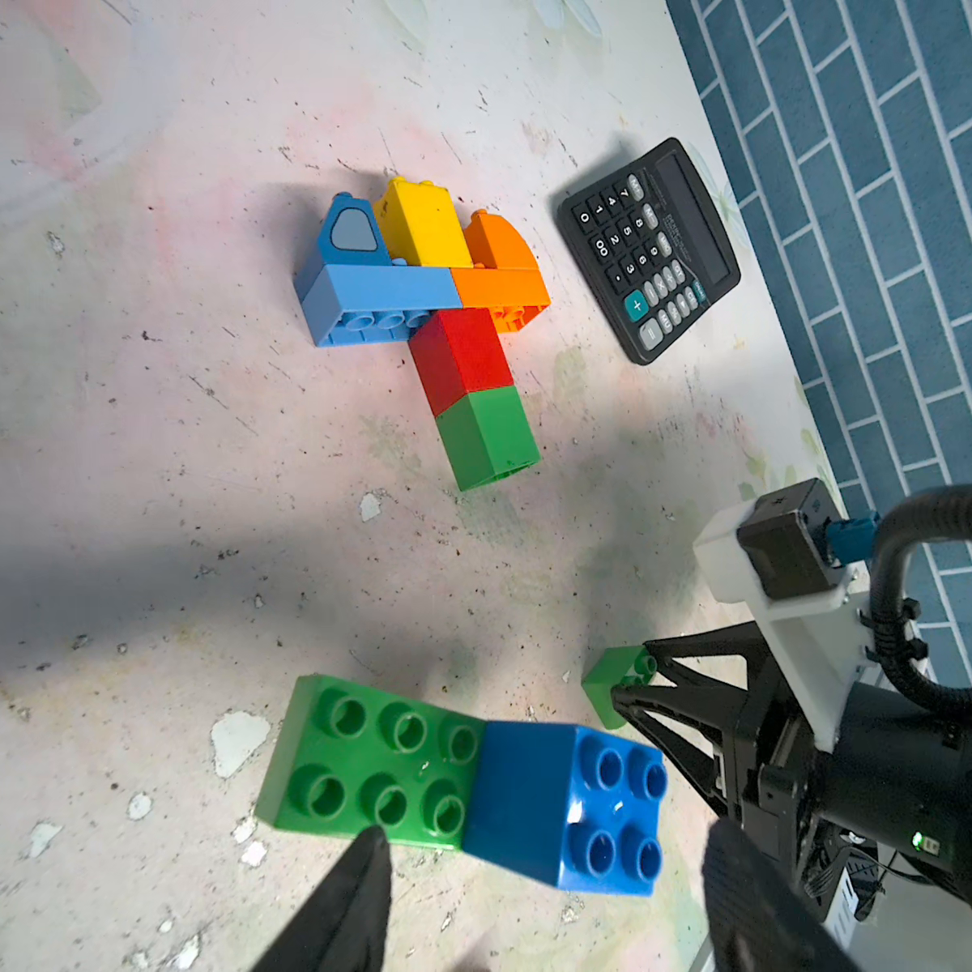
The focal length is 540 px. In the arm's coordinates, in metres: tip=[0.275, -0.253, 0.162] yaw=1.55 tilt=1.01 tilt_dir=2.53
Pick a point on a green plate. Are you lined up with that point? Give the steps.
Green plate: at (371, 761)
Where the gripper would land if it went straight down: (408, 797)
Gap right in the image ≈ -0.009 m
Gap up in the image ≈ 0.008 m
Image right, in the arm's axes = (cos(yaw), sin(yaw)) = (cos(1.55), sin(1.55)) = (0.021, 1.000)
Image up, in the arm's axes = (-sin(yaw), cos(yaw)) = (-1.000, 0.021)
Move = gap right * image right + gap up * image up = -0.009 * (0.021, 1.000) + 0.008 * (-1.000, 0.021) = (-0.008, -0.009) m
Goal = tip + move = (0.275, -0.253) + (-0.008, -0.009) = (0.267, -0.262) m
Length of the move = sqrt((-0.008)^2 + (-0.009)^2) = 0.012 m
Lined up (within 0.02 m)? 0.012 < 0.02, so yes
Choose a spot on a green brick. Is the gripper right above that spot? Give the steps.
Green brick: at (485, 436)
Where the gripper would land if it went straight down: (408, 797)
Gap right in the image ≈ 0.061 m
Gap up in the image ≈ 0.132 m
Image right, in the arm's axes = (cos(yaw), sin(yaw)) = (cos(1.55), sin(1.55)) = (0.021, 1.000)
Image up, in the arm's axes = (-sin(yaw), cos(yaw)) = (-1.000, 0.021)
Move = gap right * image right + gap up * image up = 0.061 * (0.021, 1.000) + 0.132 * (-1.000, 0.021) = (-0.131, 0.064) m
Goal = tip + move = (0.275, -0.253) + (-0.131, 0.064) = (0.144, -0.189) m
Length of the move = sqrt((-0.131)^2 + 0.064^2) = 0.146 m
Lined up (within 0.02 m)? 0.146 >= 0.02, so no
